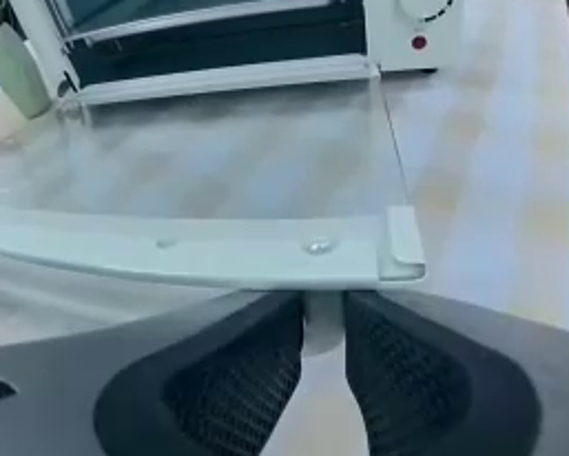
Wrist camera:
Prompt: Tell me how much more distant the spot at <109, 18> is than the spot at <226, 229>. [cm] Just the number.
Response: 20.8

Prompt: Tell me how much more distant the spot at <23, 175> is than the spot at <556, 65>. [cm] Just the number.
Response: 6.0

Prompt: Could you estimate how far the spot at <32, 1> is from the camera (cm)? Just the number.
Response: 24.4

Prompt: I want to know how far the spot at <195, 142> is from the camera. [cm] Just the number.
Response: 29.3

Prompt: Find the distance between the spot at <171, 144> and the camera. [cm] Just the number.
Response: 29.8

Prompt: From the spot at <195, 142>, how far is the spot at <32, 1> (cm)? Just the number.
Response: 23.0

